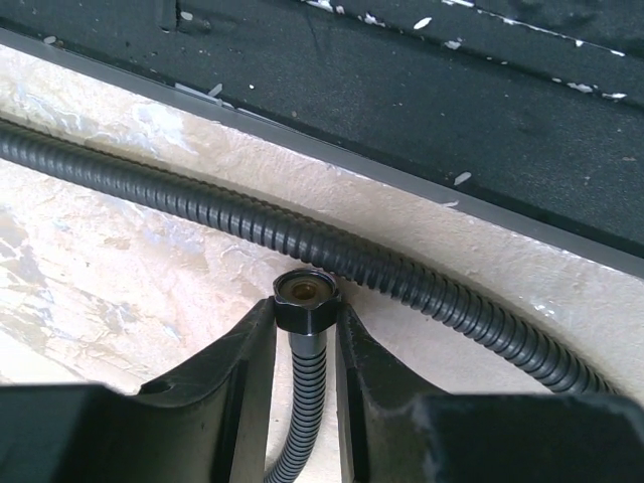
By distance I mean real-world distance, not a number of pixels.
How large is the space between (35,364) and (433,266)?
25.7cm

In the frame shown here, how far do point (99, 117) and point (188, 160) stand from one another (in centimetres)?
3.8

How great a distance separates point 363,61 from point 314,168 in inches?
1.38

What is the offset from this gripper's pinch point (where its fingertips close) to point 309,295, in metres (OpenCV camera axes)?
(0.002, -0.007, -0.010)

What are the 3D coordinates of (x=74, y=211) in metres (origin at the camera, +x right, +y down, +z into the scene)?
(-0.111, -0.014, 0.170)

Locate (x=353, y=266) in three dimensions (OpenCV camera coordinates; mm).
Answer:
(8, 7, 128)

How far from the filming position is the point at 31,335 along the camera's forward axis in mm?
230

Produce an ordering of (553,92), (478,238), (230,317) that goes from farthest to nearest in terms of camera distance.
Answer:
(230,317) → (478,238) → (553,92)

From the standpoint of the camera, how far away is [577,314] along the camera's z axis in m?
0.124

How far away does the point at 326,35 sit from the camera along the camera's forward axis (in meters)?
0.108

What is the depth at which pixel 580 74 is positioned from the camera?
91 millimetres

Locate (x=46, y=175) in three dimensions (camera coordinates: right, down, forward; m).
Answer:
(-0.120, -0.029, 0.165)

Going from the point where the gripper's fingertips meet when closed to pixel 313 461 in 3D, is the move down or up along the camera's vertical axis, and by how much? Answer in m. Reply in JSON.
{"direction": "down", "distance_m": 0.089}

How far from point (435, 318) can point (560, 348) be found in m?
0.041

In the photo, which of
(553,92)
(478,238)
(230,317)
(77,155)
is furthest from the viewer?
(230,317)

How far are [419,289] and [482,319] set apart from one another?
22 mm

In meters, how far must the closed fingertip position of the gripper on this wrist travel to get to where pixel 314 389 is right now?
0.036

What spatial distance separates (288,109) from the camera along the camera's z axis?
0.122 meters

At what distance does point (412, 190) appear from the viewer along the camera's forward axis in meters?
0.122

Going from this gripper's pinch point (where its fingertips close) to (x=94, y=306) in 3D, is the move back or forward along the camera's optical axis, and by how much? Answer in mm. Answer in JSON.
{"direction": "forward", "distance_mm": 50}

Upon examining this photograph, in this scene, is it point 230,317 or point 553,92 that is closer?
point 553,92

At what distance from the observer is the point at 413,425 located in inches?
1.28

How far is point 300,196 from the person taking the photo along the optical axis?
13.4cm

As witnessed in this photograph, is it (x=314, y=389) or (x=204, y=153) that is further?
(x=314, y=389)

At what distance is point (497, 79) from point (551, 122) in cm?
1.8

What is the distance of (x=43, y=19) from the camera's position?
135 millimetres

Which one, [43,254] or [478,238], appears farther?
[43,254]
